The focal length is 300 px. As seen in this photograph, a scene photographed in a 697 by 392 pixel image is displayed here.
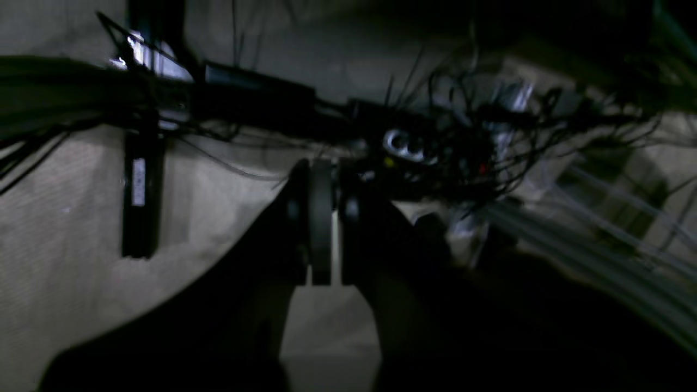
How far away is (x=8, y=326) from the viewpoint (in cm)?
24.2
